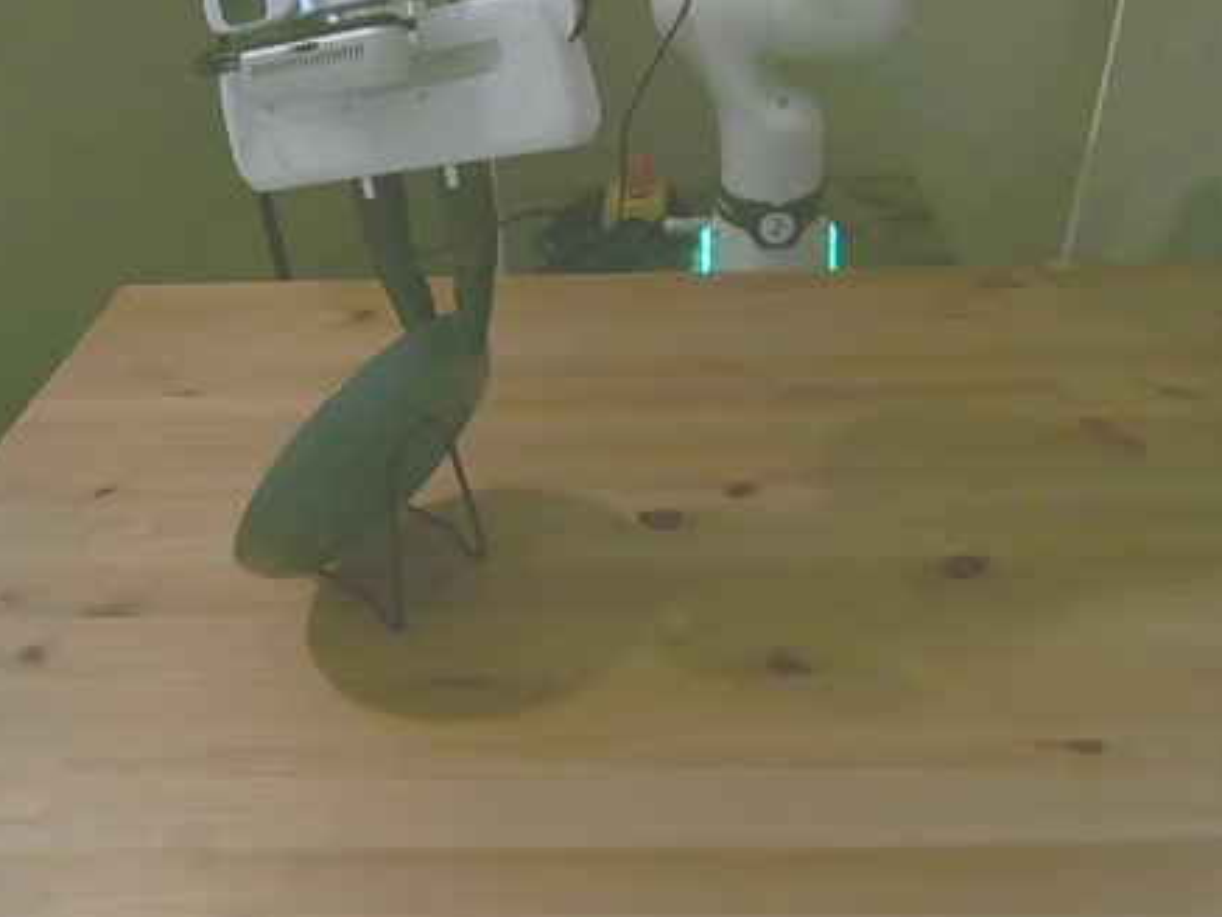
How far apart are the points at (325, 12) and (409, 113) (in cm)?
6.0
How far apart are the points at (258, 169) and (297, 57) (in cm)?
6.6
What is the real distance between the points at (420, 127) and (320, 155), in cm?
6.2
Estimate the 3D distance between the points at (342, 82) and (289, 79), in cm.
3.2
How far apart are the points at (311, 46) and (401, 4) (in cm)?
5.5
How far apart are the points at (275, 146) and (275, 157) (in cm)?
0.6
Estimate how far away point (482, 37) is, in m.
0.51
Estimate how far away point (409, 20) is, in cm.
51.8
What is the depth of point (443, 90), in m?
0.52
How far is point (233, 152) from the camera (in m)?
0.58
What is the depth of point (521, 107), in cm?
51.1
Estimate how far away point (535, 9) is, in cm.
49.5
